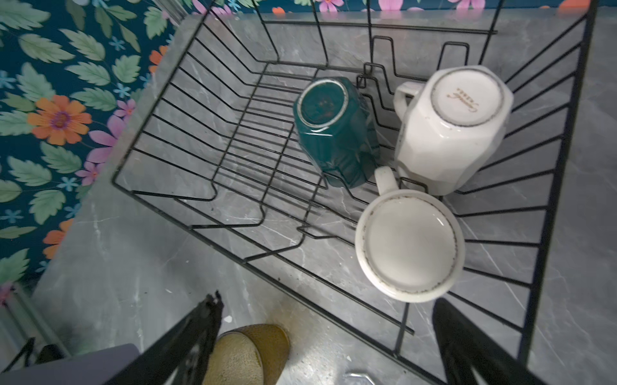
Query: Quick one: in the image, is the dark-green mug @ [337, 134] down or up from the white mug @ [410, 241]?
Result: up
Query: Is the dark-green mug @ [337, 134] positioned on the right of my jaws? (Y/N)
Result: Y
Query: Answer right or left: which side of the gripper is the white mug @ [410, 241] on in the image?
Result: right
